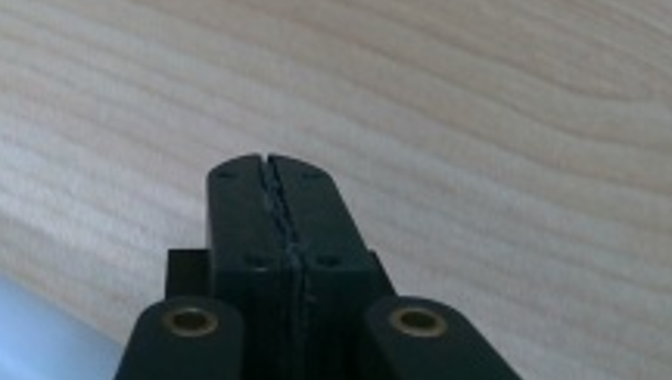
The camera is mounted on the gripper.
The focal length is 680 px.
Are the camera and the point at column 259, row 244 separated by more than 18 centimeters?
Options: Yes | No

No

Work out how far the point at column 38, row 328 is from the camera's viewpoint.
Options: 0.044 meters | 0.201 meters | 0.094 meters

0.094 meters

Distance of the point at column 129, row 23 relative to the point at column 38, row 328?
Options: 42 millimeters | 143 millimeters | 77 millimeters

77 millimeters

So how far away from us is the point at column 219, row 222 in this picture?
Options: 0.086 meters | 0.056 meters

0.086 meters

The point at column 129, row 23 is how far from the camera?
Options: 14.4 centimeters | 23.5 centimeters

14.4 centimeters

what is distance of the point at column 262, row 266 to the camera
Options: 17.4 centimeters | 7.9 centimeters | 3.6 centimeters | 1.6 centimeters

7.9 centimeters

